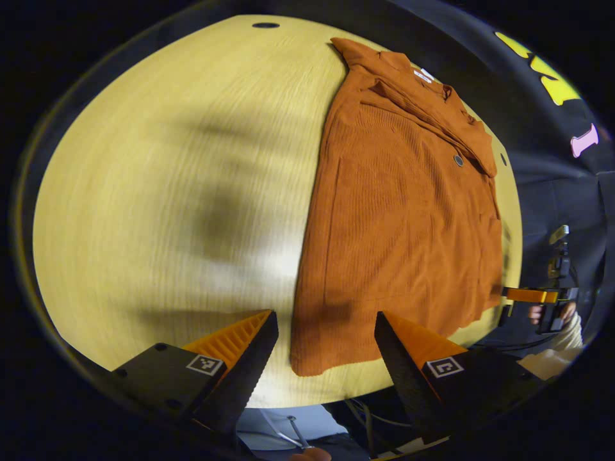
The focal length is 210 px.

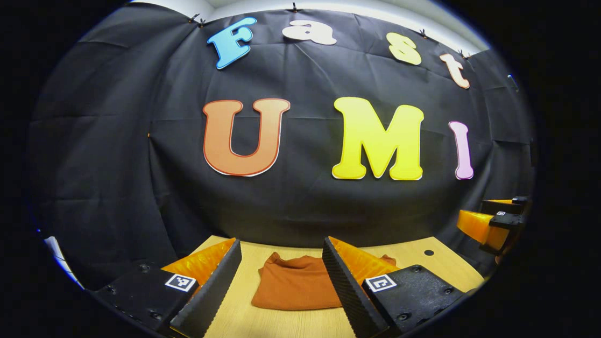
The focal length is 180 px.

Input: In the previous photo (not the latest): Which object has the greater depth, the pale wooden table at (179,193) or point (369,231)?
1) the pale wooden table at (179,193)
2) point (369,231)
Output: 2
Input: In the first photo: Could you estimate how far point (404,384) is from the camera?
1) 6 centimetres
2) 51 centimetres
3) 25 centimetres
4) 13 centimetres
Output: 1
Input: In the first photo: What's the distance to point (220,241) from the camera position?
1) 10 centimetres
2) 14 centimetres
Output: 2
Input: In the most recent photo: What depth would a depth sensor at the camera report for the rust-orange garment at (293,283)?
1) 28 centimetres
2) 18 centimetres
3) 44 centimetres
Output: 3
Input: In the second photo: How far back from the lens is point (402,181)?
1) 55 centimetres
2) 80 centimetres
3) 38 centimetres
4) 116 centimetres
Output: 1
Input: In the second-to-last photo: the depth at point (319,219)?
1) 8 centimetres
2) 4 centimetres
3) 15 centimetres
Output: 3
